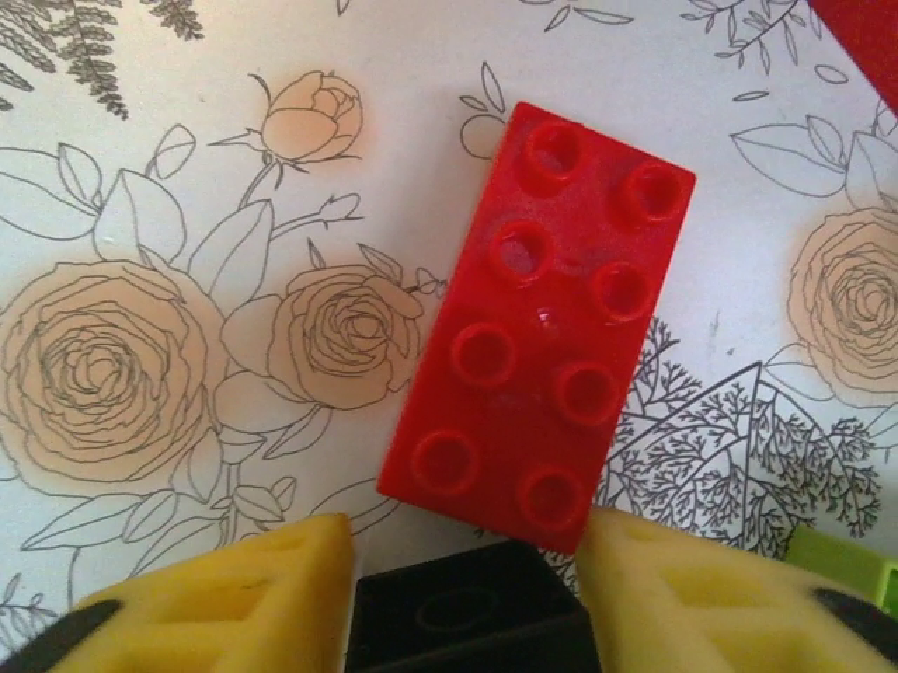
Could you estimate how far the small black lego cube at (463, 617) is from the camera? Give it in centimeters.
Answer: 7.3 cm, roughly.
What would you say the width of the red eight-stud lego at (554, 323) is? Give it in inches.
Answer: About 1.2 in across.
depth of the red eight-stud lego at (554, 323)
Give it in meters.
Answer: I'd say 0.082 m.
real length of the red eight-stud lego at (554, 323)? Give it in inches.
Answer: around 2.5 in
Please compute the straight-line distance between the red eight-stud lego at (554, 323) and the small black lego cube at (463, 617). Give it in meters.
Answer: Looks like 0.043 m.
